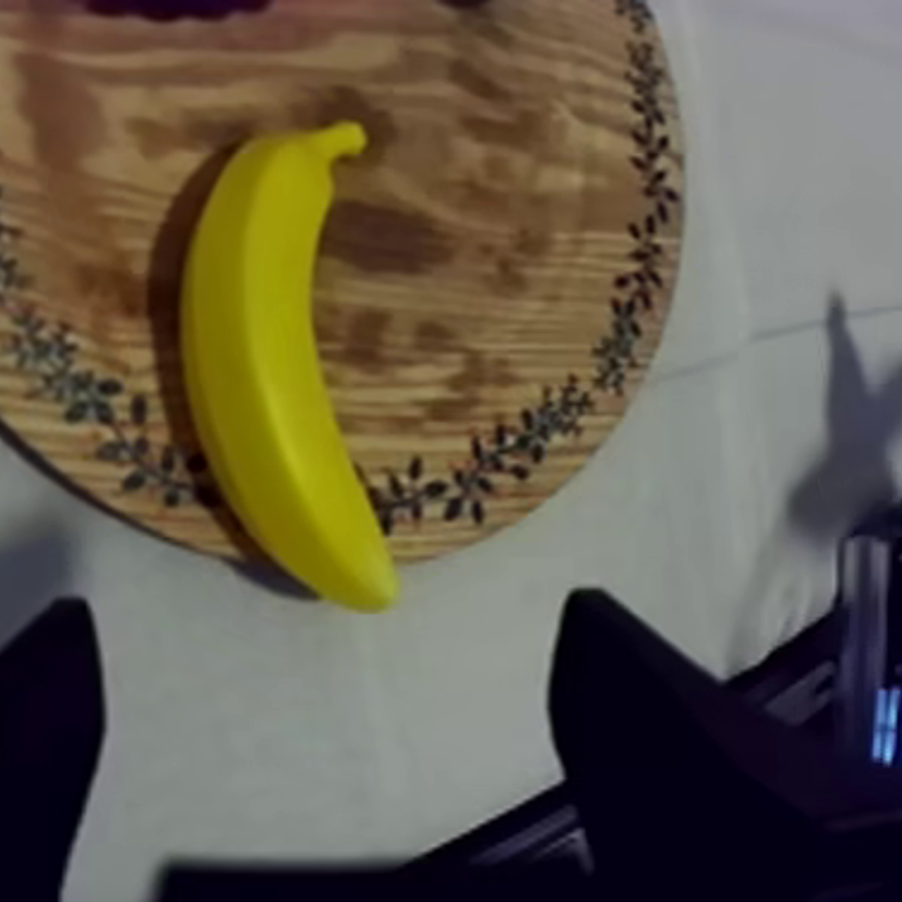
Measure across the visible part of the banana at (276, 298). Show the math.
Physical size ≈ 13.1 cm
Edge pixels: (266, 138), (296, 578)
Size in pixels = sqrt((296 - 266)^2 + (578 - 138)^2) = 441 px
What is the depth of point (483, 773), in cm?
34.0
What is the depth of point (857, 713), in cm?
46.1
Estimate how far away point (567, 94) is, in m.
0.354
